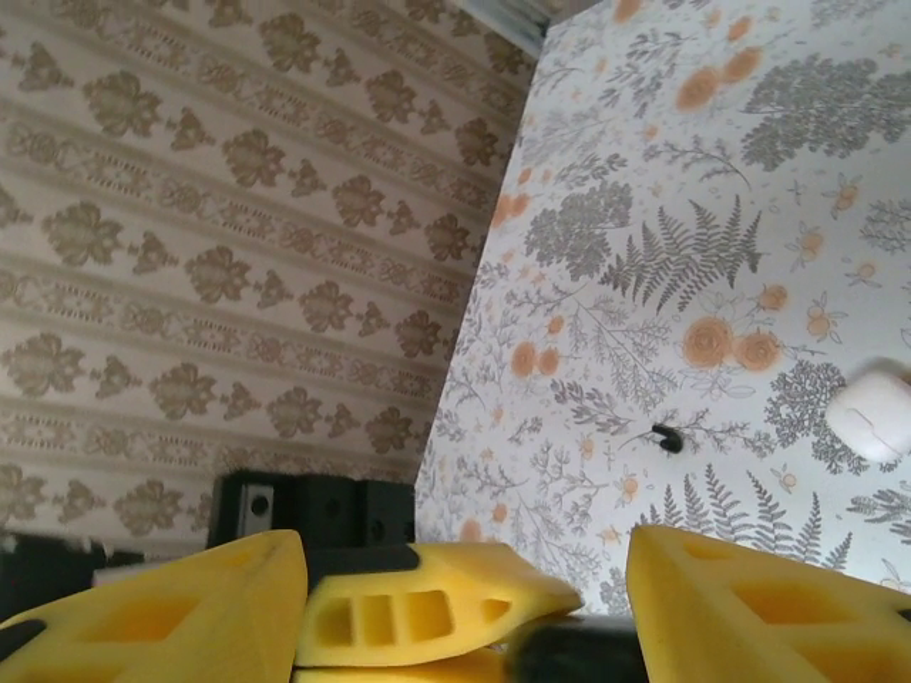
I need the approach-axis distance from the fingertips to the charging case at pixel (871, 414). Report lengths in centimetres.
19
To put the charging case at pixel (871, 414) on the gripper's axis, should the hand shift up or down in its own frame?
down
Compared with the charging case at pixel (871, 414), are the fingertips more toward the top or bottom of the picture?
bottom
